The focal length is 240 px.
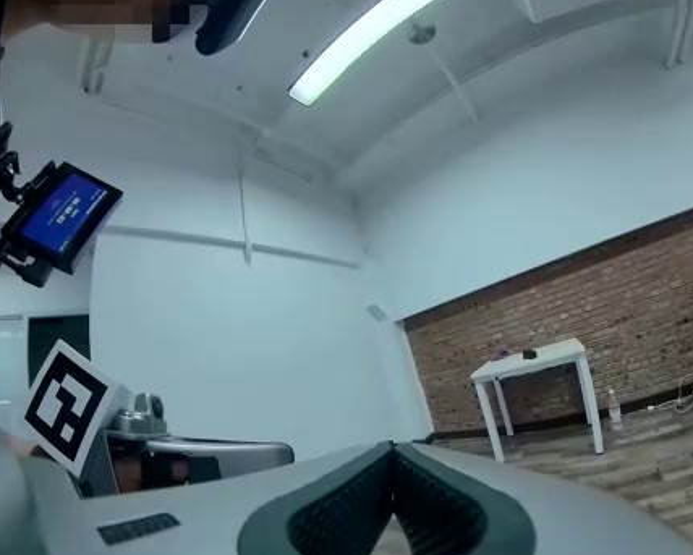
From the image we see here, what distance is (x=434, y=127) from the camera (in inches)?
94.13

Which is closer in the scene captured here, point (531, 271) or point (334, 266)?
point (531, 271)

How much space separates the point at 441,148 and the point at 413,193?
58.6 centimetres

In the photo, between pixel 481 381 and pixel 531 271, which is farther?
pixel 531 271

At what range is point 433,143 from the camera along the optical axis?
8.312ft

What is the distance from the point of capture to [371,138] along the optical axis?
103.87 inches

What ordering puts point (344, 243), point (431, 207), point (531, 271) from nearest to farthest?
point (531, 271), point (431, 207), point (344, 243)

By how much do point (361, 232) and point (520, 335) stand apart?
2.176 meters

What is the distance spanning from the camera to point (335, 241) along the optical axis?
2.715 m

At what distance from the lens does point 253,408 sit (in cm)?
144.6

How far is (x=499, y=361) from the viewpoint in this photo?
5.576ft

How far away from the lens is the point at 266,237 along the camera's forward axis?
2.129m

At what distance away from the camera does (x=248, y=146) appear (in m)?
2.326

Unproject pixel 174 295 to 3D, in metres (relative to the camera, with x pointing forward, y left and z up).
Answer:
(1.455, 1.103, -0.076)

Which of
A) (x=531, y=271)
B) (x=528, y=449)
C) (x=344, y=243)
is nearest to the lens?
(x=528, y=449)

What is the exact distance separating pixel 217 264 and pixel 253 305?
0.391m

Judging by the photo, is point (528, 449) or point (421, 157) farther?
point (421, 157)

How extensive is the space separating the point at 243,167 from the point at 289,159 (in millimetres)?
623

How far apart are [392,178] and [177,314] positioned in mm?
2568

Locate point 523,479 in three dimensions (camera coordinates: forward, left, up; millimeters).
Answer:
(48, -55, -63)

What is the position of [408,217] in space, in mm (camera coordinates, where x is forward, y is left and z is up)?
(2649, -669, 675)

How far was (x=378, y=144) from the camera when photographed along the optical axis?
2.560m

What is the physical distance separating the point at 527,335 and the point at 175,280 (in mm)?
2743
